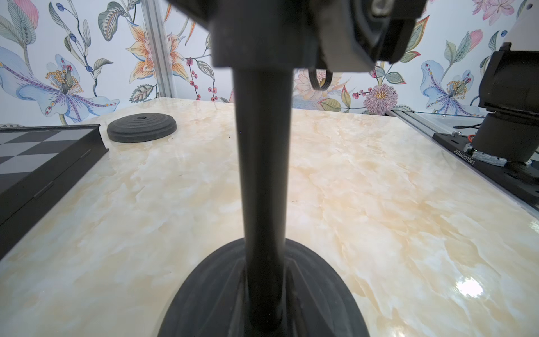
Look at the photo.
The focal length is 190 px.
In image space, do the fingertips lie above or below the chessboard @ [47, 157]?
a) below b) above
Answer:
a) below
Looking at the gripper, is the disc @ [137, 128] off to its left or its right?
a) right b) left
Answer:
b) left
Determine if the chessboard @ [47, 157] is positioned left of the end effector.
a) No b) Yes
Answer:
b) Yes
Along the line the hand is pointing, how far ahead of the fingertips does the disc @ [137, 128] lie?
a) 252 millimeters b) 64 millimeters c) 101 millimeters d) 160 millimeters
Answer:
a) 252 millimeters
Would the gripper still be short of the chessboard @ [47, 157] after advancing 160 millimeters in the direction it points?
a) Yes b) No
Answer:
b) No
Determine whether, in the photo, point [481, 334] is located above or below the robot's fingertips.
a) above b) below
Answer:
b) below
